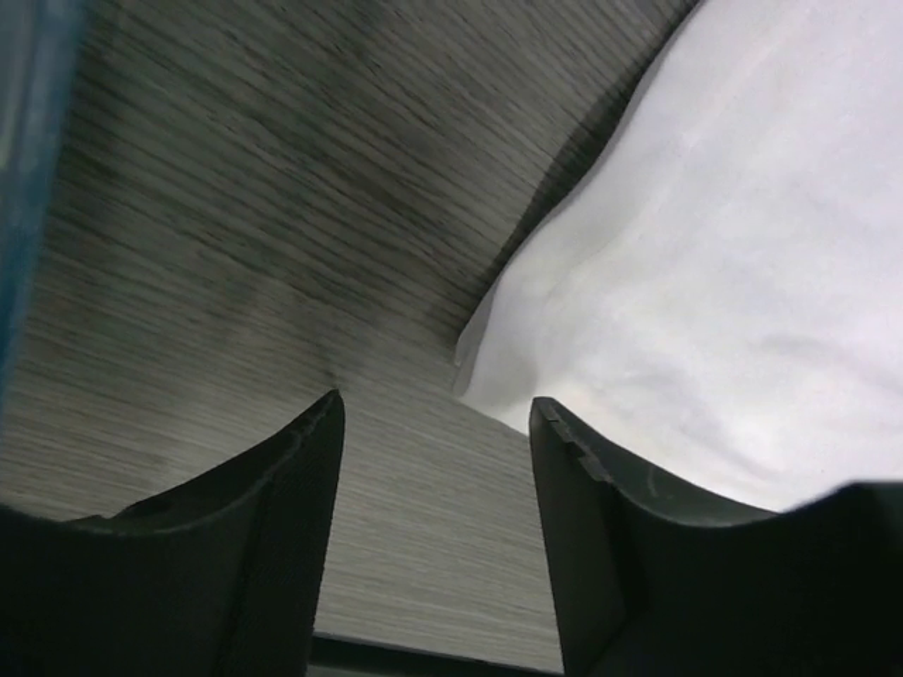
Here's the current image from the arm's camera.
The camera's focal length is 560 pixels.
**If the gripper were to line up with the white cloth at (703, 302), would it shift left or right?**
Right

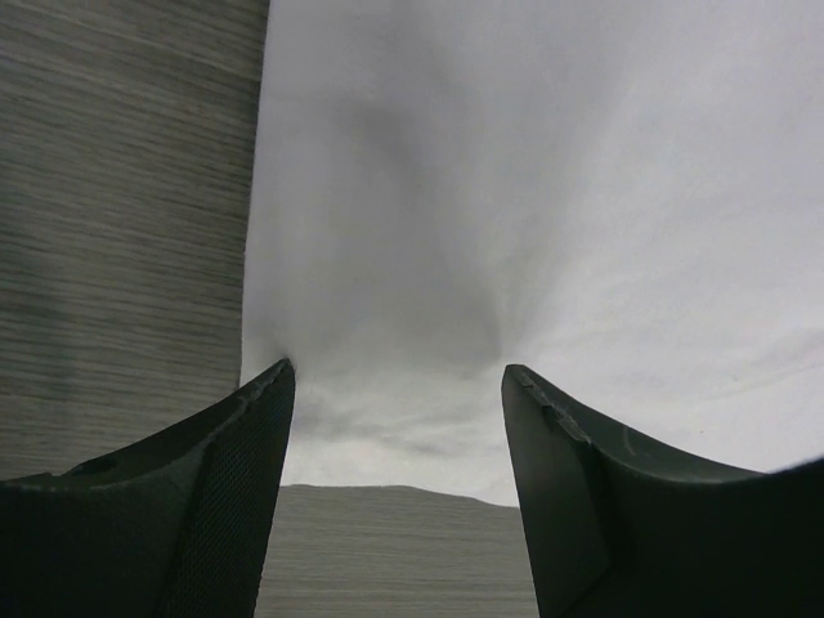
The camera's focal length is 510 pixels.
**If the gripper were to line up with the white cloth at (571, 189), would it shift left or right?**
Right

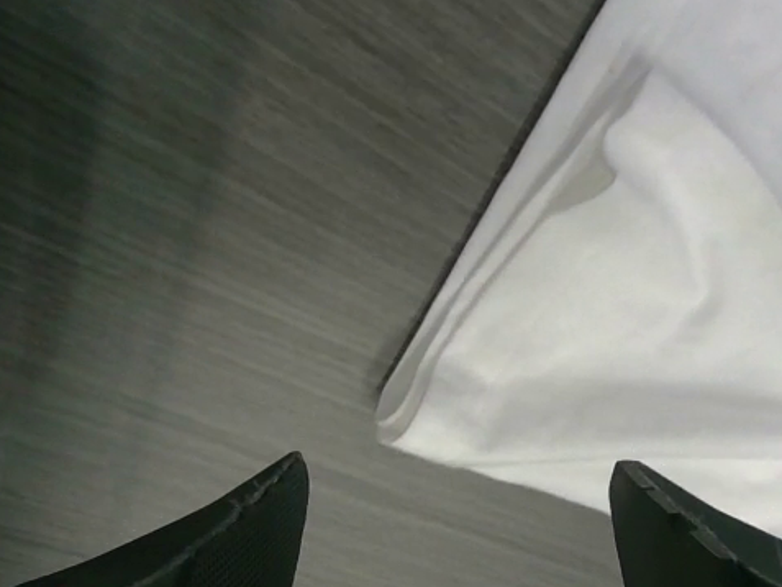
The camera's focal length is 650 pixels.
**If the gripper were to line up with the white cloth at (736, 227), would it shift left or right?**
Right

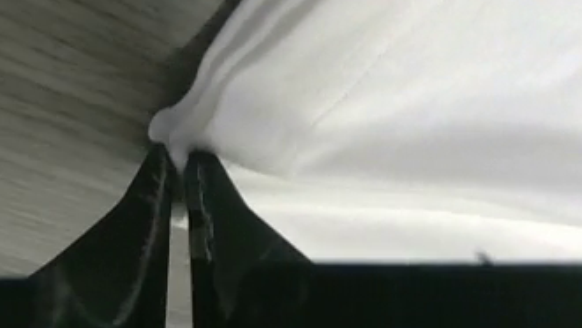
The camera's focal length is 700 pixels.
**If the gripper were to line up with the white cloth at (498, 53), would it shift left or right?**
Right

